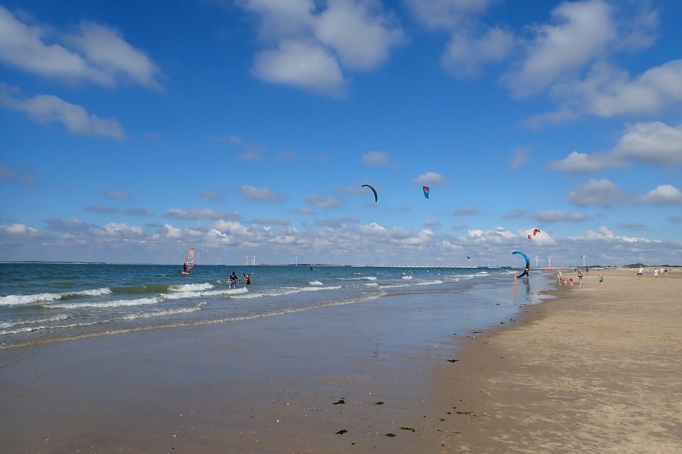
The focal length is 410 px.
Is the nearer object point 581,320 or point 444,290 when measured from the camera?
point 581,320

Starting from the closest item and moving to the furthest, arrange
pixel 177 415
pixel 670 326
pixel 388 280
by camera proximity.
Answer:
1. pixel 177 415
2. pixel 670 326
3. pixel 388 280

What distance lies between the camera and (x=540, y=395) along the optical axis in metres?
6.65

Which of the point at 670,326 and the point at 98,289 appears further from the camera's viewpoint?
the point at 98,289

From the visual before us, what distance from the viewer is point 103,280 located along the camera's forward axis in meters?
48.1

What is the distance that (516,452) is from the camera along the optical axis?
183 inches

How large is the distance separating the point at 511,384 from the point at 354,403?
298 cm

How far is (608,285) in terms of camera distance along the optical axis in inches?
1609

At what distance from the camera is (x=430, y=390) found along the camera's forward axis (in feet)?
23.3

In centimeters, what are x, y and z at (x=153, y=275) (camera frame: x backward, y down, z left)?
(-6694, 797, 3072)

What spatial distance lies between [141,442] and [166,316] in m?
12.8

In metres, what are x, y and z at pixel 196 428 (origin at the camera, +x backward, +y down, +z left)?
(-5.45, 2.70, 1.93)

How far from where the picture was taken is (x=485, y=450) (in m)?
4.71

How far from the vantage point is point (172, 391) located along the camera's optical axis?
7094mm

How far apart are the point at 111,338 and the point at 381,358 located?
8107mm

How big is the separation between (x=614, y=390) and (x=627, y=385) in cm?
45

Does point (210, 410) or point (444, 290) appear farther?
point (444, 290)

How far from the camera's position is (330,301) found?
24.9 meters

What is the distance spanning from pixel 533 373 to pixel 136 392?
24.2ft

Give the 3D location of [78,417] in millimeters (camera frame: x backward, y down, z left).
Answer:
(-5891, 2761, 3786)

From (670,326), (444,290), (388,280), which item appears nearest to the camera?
(670,326)

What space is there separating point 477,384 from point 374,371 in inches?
79.0

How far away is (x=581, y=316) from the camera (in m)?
16.8
